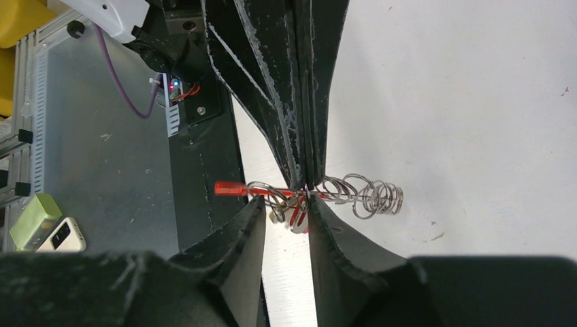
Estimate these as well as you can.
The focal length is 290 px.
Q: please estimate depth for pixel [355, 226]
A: 38.0 cm
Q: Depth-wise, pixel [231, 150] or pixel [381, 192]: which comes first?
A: pixel [381, 192]
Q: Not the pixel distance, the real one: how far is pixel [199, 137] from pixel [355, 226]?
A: 29.3 cm
